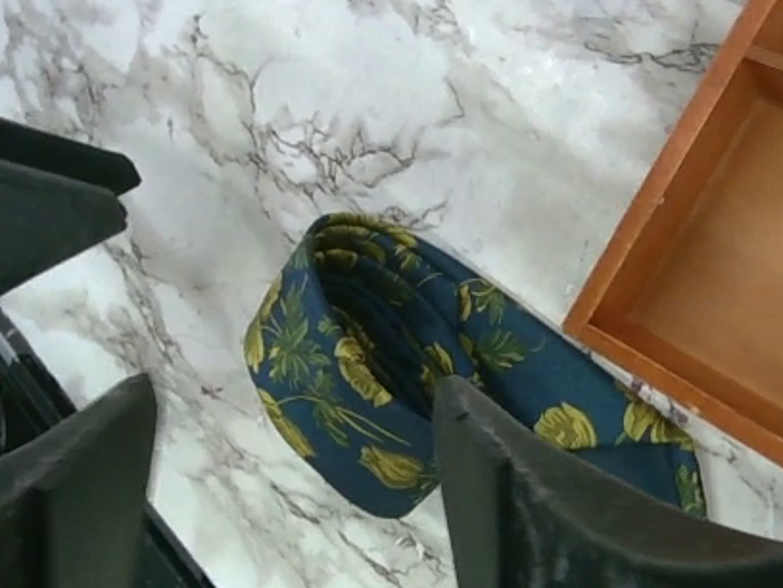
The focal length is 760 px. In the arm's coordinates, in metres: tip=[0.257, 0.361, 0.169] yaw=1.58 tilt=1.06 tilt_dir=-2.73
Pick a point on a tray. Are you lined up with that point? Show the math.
Tray: at (759, 287)
Where the gripper would land, going straight down: (544, 367)
Error right in the picture ≈ 0.067 m
Error up in the picture ≈ 0.025 m
Picture right, in the arm's axes = (cos(yaw), sin(yaw)) = (cos(1.58), sin(1.58)) = (-0.009, 1.000)
Picture up, in the arm's axes = (-sin(yaw), cos(yaw)) = (-1.000, -0.009)
Move = error right × picture right + error up × picture up = 0.067 × (-0.009, 1.000) + 0.025 × (-1.000, -0.009) = (-0.026, 0.067) m
Target = tip + move = (0.257, 0.361) + (-0.026, 0.067) = (0.231, 0.428) m
Distance to move = √((-0.026)² + 0.067²) = 0.072 m
Lined up (within 0.02 m)? 0.072 ≥ 0.02, so no
